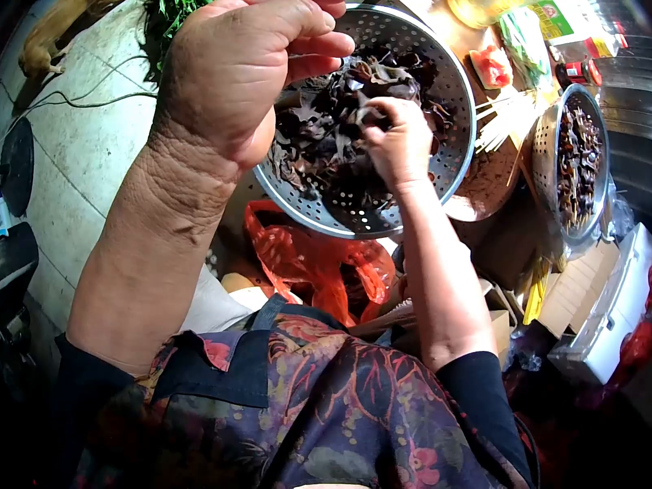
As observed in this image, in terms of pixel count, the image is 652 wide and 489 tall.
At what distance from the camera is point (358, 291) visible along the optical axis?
2.042ft

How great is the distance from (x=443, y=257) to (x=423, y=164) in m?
0.115

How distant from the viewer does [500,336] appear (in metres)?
0.559

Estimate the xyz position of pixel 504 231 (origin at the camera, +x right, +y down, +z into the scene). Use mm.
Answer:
(609, -38, 698)

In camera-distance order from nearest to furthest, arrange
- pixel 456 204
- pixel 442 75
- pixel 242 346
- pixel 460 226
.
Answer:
pixel 242 346 < pixel 442 75 < pixel 456 204 < pixel 460 226

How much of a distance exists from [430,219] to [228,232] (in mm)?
469

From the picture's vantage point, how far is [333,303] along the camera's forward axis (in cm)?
51.8

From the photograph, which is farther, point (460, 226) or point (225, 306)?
point (460, 226)

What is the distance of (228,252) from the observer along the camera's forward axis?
594mm

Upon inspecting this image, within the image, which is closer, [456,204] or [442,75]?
[442,75]

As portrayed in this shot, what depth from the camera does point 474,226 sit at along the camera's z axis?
2.407ft

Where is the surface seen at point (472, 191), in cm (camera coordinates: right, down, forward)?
(42.1, -14.8, 62.0)

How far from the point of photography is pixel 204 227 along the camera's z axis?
0.400 feet

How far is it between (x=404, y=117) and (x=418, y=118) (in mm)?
21

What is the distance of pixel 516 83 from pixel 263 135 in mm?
567

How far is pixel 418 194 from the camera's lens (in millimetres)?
275

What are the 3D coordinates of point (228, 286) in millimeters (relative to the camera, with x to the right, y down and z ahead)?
(-205, 90, 499)

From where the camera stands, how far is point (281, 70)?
0.262 feet

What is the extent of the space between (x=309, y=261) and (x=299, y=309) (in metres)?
0.097

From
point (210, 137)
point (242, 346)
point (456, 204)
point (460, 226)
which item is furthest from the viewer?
point (460, 226)

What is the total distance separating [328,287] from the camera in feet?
1.654

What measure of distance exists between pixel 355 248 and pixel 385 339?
0.206 m
